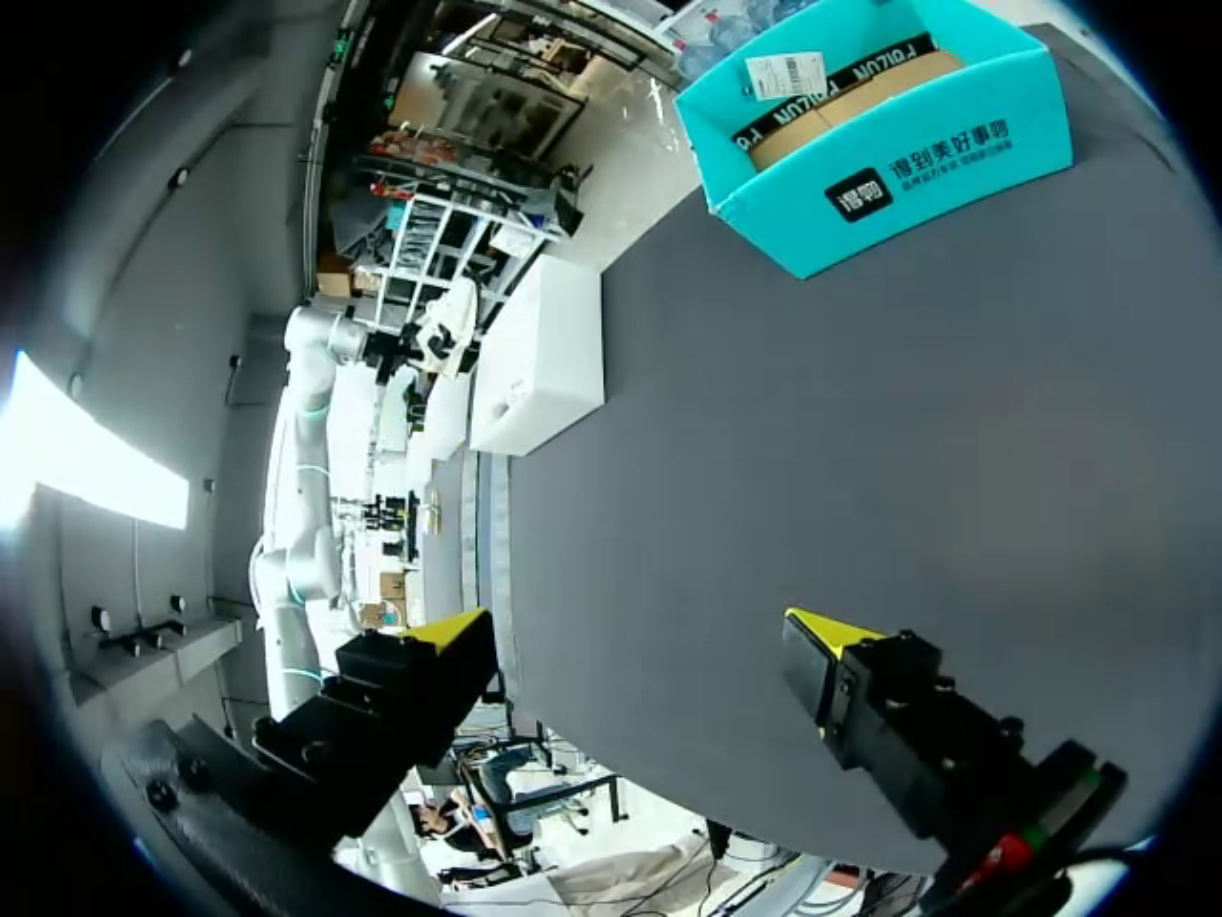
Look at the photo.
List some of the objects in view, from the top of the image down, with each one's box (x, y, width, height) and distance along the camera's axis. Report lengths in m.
- white metal rack: [365, 193, 198, 134], 3.078 m
- brown cardboard box: [317, 252, 34, 46], 3.103 m
- white box: [470, 256, 135, 201], 0.623 m
- brown cardboard box: [351, 269, 29, 25], 3.441 m
- white box: [416, 374, 56, 88], 1.573 m
- brown cardboard box: [380, 573, 25, 27], 3.698 m
- black office chair: [456, 737, 172, 113], 1.580 m

